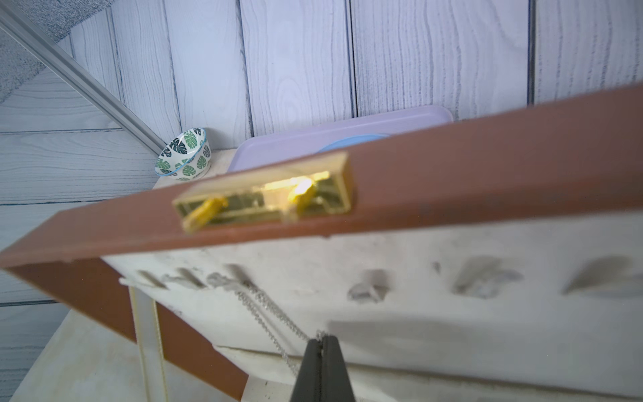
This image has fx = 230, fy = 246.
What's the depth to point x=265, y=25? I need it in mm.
318
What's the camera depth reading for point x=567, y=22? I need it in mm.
223
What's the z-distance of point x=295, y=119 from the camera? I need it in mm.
411
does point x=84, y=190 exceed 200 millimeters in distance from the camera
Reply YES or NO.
YES
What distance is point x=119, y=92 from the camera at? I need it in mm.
457
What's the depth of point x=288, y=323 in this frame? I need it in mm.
110
